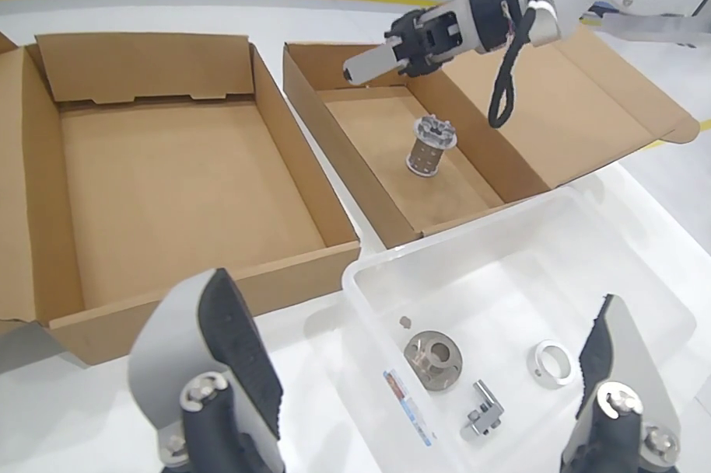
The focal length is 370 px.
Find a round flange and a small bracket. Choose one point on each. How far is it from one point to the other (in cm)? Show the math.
Round flange: pixel (433, 358), depth ≈ 34.5 cm
Small bracket: pixel (481, 415), depth ≈ 32.9 cm
Offset in the image plane ≈ 6.3 cm
Depth offset = 34.5 - 32.9 = 1.6 cm
Straight-line distance = √(offset in the image plane² + depth offset²) = √(6.3² + 1.6²) = 6.5 cm
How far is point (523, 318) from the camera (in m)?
0.415
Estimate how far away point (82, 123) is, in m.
0.366
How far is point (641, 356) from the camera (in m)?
0.097
